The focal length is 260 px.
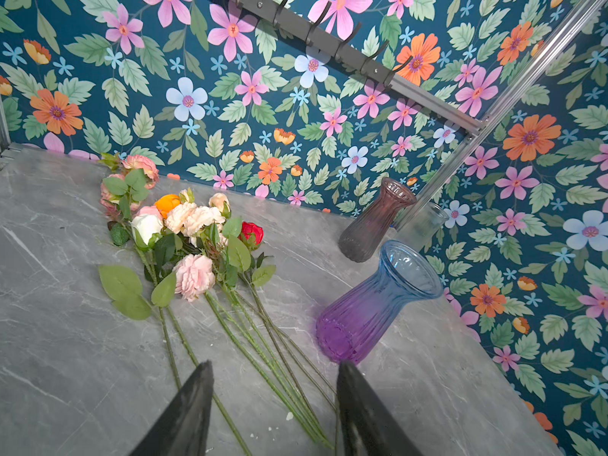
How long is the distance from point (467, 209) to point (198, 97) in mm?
866

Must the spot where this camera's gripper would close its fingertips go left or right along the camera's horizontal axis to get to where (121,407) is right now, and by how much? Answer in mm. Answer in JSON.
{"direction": "left", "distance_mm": 211}

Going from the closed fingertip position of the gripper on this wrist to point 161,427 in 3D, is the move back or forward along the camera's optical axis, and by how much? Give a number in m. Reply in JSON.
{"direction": "back", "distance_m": 0.033}

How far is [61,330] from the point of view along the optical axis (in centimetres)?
30.4

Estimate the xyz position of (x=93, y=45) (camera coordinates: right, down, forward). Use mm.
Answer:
(-400, -326, 446)

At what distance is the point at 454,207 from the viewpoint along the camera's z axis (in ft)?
3.037

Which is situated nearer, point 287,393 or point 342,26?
point 287,393

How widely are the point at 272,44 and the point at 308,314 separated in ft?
1.785

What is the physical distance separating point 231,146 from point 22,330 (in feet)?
1.712

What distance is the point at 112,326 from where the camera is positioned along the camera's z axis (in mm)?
337

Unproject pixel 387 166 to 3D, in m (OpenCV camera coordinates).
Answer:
(0.269, -0.191, 0.881)

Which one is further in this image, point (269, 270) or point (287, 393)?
point (269, 270)

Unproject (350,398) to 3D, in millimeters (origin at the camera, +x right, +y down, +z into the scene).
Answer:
(15, 53, 86)

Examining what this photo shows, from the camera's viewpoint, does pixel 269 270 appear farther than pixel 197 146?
No

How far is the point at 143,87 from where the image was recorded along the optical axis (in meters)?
0.515

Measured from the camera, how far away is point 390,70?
2.065 ft

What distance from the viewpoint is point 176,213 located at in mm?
447

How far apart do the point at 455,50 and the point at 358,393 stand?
33.14 inches

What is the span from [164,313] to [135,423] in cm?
14.0

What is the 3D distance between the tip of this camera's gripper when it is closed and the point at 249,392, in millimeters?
336

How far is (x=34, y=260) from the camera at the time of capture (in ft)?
1.124

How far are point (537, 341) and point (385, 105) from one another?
691 millimetres

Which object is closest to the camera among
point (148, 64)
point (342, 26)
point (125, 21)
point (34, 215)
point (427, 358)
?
point (34, 215)

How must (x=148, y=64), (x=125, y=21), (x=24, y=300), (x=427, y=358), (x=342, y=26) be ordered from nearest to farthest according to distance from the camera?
(x=24, y=300), (x=125, y=21), (x=148, y=64), (x=342, y=26), (x=427, y=358)

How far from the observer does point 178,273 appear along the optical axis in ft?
1.294

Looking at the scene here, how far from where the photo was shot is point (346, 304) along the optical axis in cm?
44.7

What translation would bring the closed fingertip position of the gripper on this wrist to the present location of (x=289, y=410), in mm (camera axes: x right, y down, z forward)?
(-12, 206, 288)
